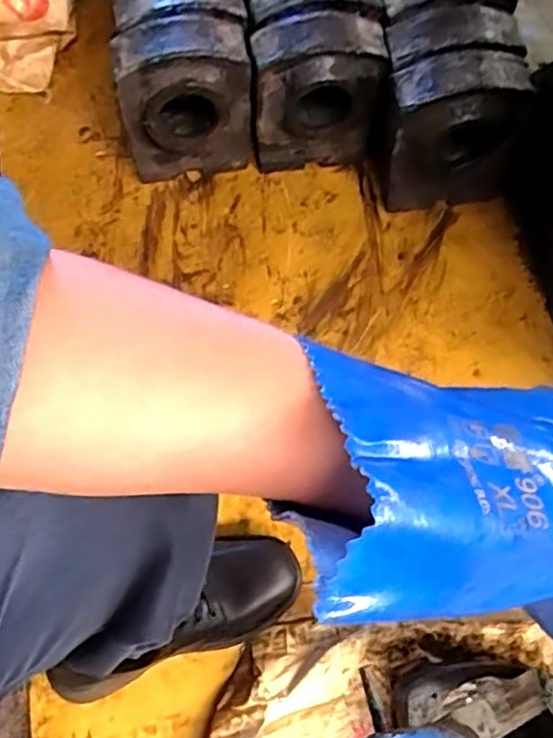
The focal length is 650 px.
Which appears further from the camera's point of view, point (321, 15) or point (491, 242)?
point (491, 242)

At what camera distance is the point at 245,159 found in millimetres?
893

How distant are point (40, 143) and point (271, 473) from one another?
0.905 metres

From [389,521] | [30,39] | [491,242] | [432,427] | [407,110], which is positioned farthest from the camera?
[30,39]

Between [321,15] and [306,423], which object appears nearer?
[306,423]

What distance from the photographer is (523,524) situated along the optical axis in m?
0.196

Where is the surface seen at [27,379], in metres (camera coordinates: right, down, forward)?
(-0.079, 0.003, 0.205)

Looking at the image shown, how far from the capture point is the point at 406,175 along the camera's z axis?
827 millimetres

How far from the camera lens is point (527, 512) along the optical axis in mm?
199

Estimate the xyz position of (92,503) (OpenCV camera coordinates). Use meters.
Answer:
(-0.073, 0.054, 0.255)

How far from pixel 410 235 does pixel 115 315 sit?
0.695 meters

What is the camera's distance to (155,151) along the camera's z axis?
878 millimetres

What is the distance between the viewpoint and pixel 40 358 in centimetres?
20.9

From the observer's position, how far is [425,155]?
2.573ft

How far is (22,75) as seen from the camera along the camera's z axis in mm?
1018

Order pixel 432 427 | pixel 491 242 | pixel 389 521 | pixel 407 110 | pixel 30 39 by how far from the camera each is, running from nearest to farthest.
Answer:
pixel 389 521, pixel 432 427, pixel 407 110, pixel 491 242, pixel 30 39

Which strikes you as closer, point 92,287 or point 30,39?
point 92,287

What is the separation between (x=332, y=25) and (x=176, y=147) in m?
0.242

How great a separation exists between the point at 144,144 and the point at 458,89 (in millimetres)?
398

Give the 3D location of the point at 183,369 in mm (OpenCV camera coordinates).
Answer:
(-31, 0, 214)

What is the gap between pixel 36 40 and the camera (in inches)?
39.89

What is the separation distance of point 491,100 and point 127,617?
65.3cm

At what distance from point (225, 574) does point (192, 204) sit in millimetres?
502
